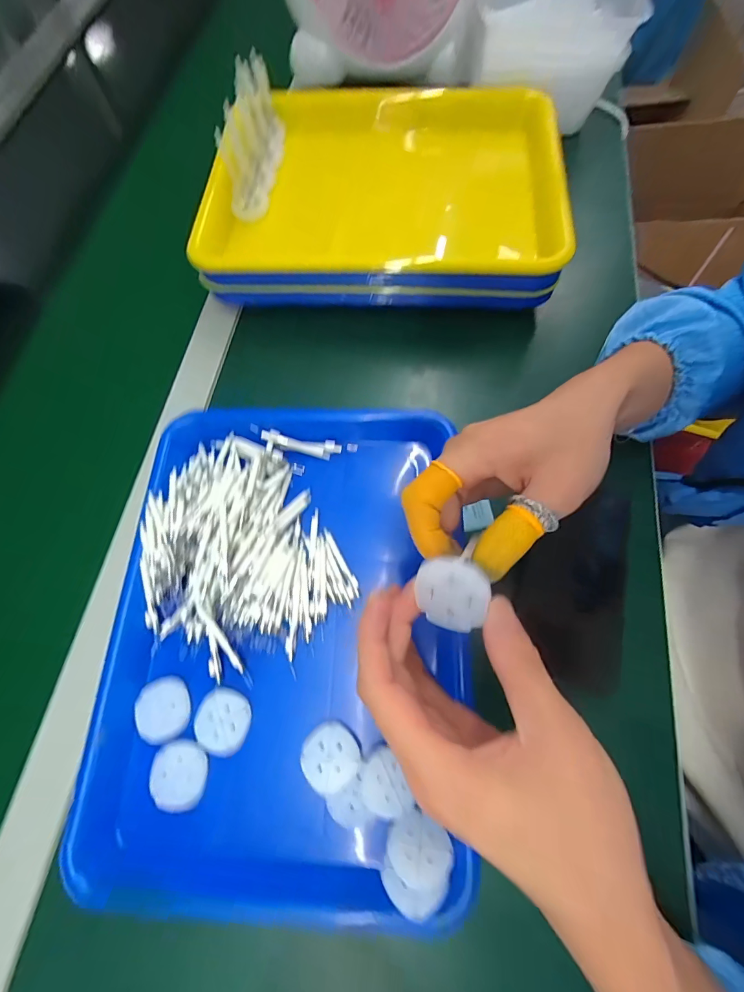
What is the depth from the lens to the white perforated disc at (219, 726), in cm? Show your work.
Opposite edges: (222, 687), (222, 757)
True size across the line of sight ≈ 4.8 cm
Size in pixels = 757 − 687 = 70 px
Focal length ≈ 400 px
Depth = focal length × true size / size in pixels = 400 × 4.8 / 70 = 27.4 cm
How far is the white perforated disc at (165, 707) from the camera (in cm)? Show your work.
Opposite edges: (161, 677), (161, 744)
True size across the line of sight ≈ 4.6 cm
Size in pixels = 744 − 677 = 67 px
Depth = focal length × true size / size in pixels = 400 × 4.6 / 67 = 27.5 cm
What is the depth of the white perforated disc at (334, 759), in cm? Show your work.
Opposite edges: (327, 722), (327, 797)
True size across the line of sight ≈ 4.8 cm
Size in pixels = 797 − 722 = 75 px
Depth = focal length × true size / size in pixels = 400 × 4.8 / 75 = 25.6 cm
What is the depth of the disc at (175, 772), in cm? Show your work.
Opposite edges: (178, 740), (178, 813)
True size across the line of sight ≈ 4.8 cm
Size in pixels = 813 − 740 = 73 px
Depth = focal length × true size / size in pixels = 400 × 4.8 / 73 = 26.3 cm
